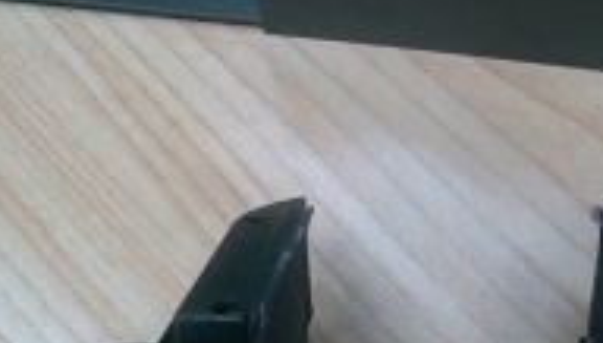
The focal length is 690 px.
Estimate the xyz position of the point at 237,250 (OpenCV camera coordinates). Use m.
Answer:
(-0.007, 0.009, 0.082)

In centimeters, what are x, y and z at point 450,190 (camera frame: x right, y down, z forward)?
(2.7, 0.3, 12.2)

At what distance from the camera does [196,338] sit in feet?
0.22

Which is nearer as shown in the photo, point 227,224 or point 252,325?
point 252,325

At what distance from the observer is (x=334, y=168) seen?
0.13 meters

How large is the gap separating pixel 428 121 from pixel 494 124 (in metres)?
0.01

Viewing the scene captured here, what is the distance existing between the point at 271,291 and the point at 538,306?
2.13 inches

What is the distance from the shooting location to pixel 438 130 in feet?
0.42

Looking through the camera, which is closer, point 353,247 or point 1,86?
point 353,247

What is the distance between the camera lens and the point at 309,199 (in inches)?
4.91

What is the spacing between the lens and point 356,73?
141 millimetres

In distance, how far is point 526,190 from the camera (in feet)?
0.39

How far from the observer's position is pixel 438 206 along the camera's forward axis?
120mm

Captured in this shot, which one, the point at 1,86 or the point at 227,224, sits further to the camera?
the point at 1,86

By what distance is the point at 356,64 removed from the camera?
142 mm

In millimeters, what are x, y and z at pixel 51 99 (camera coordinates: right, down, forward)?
(-50, -14, 148)

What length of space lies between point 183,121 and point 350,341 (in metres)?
0.06

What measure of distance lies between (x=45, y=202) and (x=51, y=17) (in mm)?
51

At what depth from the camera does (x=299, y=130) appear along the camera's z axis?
0.13 m

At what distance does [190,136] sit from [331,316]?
4.8cm

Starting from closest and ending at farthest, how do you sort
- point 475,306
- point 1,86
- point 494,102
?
point 475,306 → point 494,102 → point 1,86

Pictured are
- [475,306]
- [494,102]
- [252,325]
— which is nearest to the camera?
[252,325]

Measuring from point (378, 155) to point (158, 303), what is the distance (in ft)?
0.15
